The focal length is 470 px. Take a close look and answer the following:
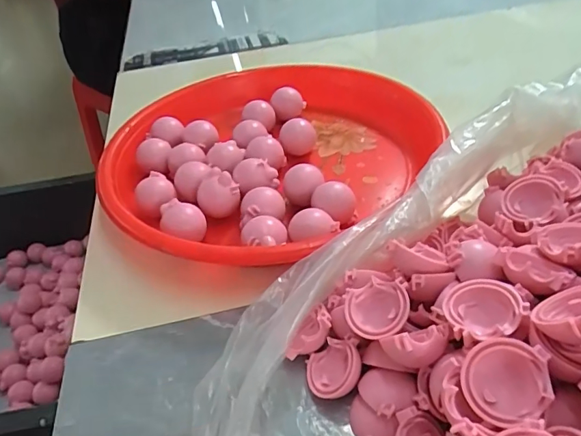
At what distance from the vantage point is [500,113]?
0.290 m

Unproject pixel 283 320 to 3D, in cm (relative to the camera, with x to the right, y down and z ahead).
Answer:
(-0.3, 4.9, 22.4)

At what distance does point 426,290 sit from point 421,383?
0.041m

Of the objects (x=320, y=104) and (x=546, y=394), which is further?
(x=320, y=104)

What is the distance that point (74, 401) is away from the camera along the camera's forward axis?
0.780ft

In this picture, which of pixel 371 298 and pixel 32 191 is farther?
pixel 32 191

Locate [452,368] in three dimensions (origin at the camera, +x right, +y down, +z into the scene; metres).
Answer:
(0.062, 0.057, 0.179)

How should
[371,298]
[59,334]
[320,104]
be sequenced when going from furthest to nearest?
[59,334] → [320,104] → [371,298]

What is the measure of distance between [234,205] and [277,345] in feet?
0.420

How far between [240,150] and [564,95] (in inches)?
8.91

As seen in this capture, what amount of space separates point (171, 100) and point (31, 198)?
363 mm

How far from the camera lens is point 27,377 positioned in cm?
55.8

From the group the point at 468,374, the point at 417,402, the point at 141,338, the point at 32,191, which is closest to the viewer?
the point at 468,374

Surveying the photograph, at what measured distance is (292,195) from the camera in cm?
32.2

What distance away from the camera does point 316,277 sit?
236 mm

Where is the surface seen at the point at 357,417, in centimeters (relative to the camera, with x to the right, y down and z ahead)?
(3.0, 8.9, 21.2)

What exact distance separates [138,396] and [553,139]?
295mm

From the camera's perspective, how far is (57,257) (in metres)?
0.724

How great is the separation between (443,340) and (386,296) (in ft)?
0.127

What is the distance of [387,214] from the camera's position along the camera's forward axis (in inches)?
10.31

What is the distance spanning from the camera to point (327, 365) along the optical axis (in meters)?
0.236

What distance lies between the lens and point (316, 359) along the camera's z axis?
238 mm
